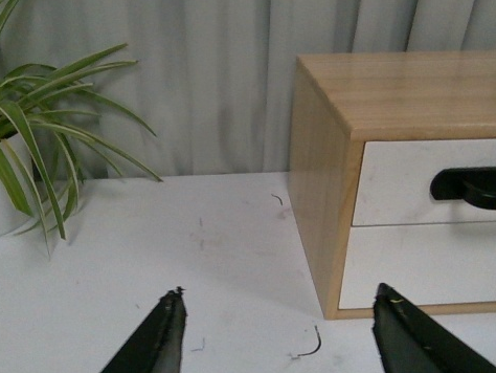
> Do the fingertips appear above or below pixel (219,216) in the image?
below
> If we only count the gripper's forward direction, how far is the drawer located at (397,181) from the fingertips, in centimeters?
21.7
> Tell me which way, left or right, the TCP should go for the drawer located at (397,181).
right
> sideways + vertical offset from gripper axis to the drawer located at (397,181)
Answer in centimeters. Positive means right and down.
(12.6, 8.6)
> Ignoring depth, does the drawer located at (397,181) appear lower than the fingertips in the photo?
no
